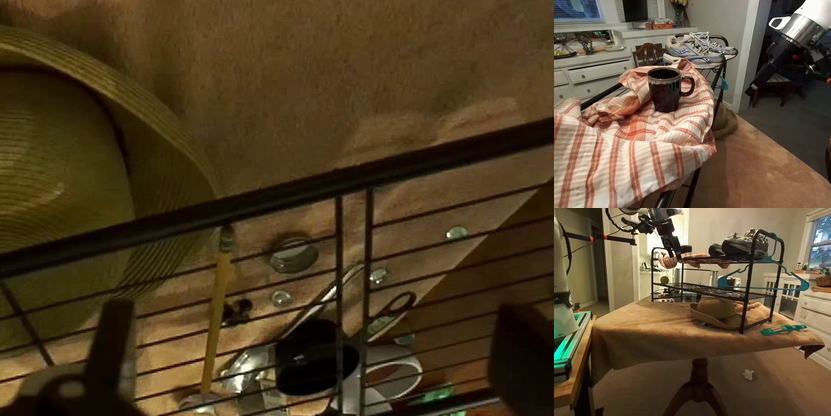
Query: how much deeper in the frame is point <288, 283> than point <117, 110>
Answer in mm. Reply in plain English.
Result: Subtracting the depth of point <117, 110> from that of point <288, 283> gives 182 mm.
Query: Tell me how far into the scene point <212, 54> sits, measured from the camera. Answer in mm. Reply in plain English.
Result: Point <212, 54> is at a depth of 436 mm.
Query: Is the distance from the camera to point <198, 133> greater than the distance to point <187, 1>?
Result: yes
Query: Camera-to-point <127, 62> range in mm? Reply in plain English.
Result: The distance between the lens and point <127, 62> is 424 mm.
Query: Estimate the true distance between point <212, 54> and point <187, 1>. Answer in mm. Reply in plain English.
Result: A straight line from point <212, 54> to point <187, 1> would be 40 mm long.
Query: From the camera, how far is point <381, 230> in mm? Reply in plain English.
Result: Seen from the camera, point <381, 230> lies at a depth of 600 mm.
